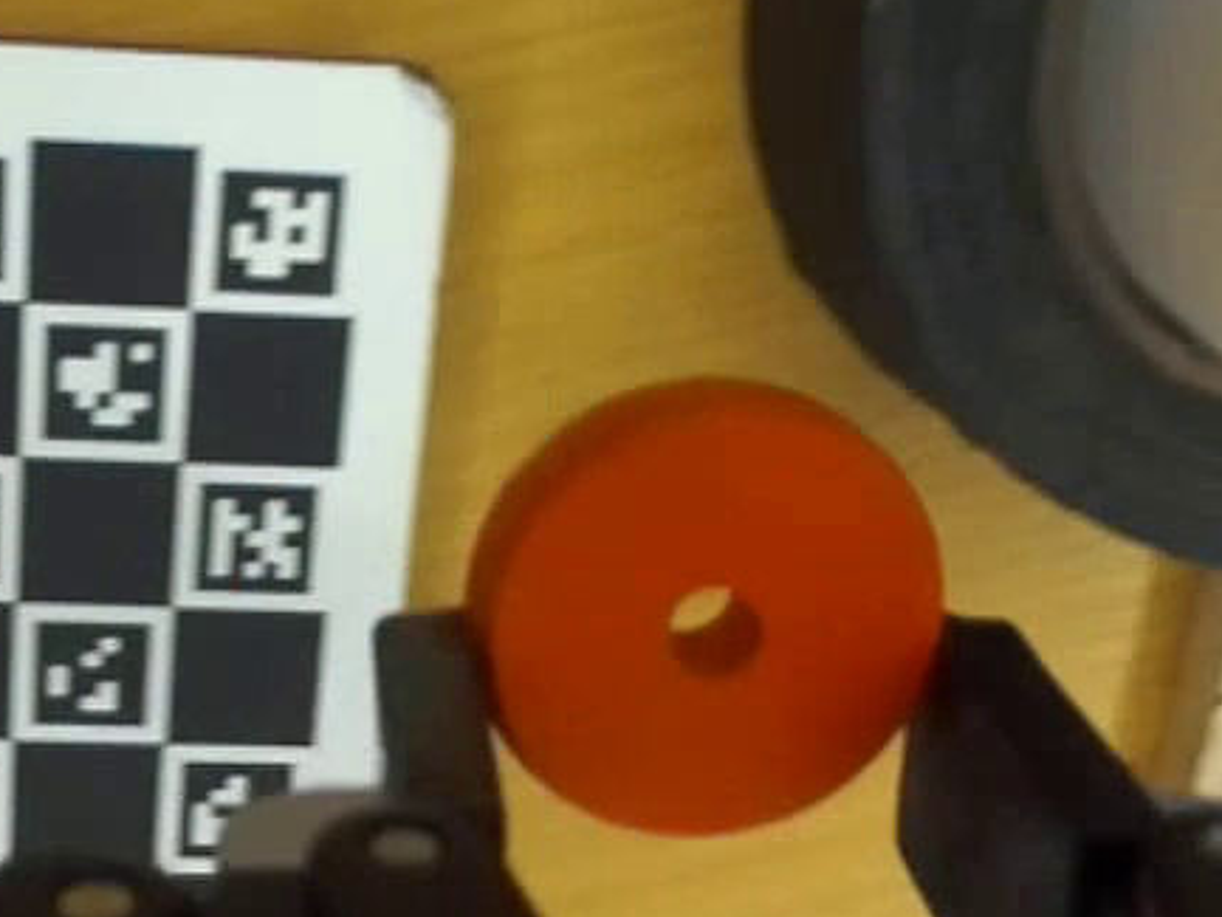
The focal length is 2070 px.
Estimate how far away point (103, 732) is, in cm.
27.1
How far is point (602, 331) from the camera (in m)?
0.274
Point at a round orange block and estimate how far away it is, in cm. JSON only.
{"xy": [701, 560], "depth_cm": 15.7}
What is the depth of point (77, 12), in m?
0.256
